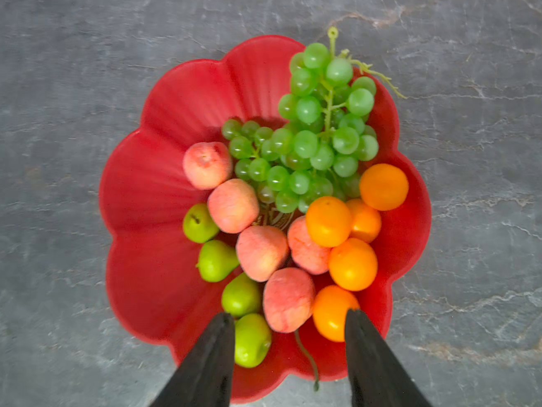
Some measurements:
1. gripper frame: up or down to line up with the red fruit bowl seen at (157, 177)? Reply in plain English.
To aim directly at the red fruit bowl seen at (157, 177), the end effector must shift, in its own frame, down.
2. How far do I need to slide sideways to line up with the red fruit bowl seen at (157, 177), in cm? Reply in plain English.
The horizontal offset in the image from the tool tip to the red fruit bowl seen at (157, 177) is 12.1 cm left.
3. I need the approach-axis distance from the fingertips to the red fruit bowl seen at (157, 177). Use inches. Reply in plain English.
The forward offset of the red fruit bowl seen at (157, 177) from the gripper's fingertips along the approach axis is 6.3 in.
